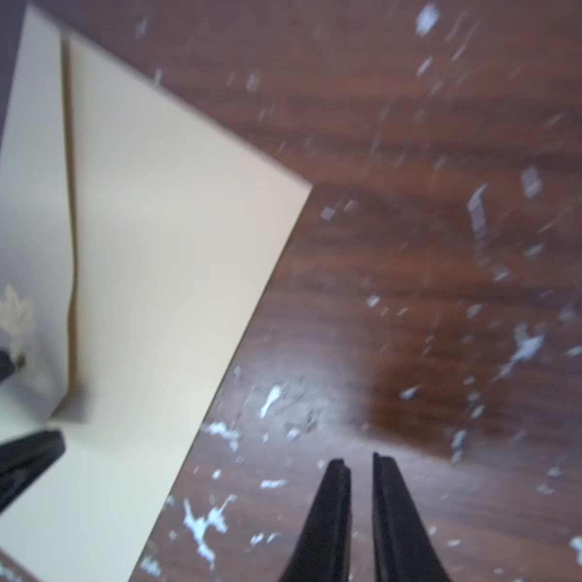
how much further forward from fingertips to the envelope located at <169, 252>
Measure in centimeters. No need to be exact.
roughly 6 centimeters
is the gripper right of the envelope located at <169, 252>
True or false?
true
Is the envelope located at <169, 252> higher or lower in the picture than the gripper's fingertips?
higher
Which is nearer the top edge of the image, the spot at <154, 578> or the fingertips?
the fingertips
